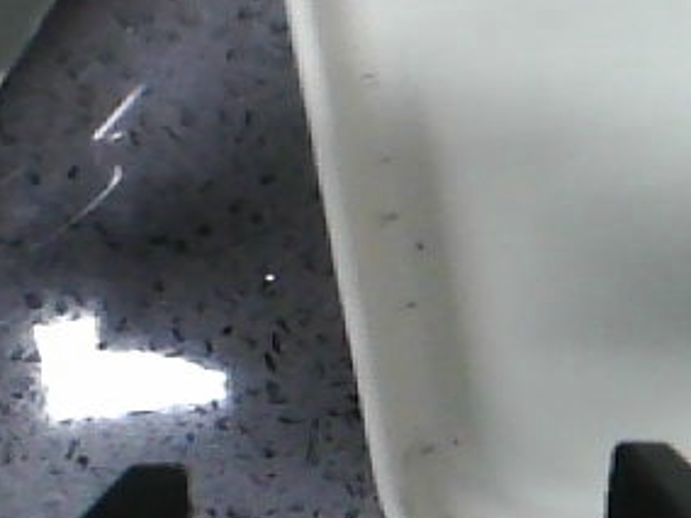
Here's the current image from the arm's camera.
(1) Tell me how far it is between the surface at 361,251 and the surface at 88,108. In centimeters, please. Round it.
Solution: 4 cm.
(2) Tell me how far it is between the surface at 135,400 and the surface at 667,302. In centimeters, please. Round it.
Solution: 8 cm.
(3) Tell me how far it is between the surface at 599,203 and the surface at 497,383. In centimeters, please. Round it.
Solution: 3 cm.
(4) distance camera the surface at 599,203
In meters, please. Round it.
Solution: 0.17 m.
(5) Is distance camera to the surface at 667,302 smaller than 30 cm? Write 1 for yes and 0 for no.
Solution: 1
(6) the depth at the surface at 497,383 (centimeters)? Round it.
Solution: 17 cm.
